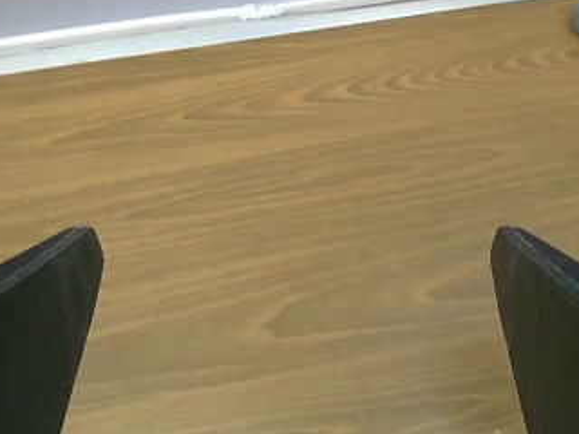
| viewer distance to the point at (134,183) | 51.5 cm |
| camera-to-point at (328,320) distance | 46.7 cm |
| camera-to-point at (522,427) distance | 43.4 cm |
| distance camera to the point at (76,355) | 14.2 cm |
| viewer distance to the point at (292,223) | 49.7 cm |
